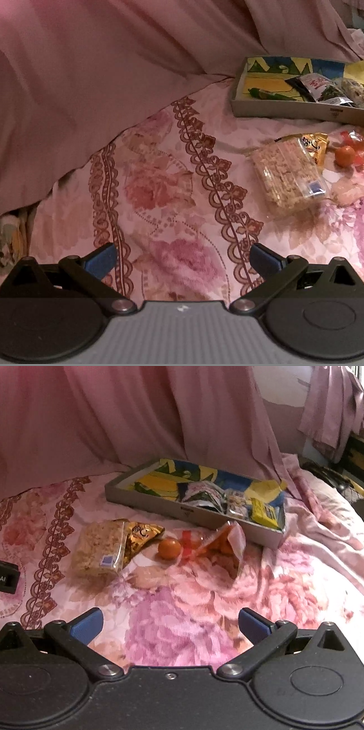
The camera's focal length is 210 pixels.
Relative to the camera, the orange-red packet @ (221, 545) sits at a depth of 31.1 centimeters.
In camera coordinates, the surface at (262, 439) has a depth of 55.1 centimeters.
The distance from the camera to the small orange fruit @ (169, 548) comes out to 30.6 centimeters.
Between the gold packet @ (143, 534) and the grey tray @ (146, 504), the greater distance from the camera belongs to the grey tray.
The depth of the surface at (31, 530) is 31.7 centimeters.
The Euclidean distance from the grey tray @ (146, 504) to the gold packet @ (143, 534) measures 8.4 centimeters.
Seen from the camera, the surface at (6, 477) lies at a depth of 41.8 centimeters.
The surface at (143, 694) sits 4.5 centimeters from the camera.
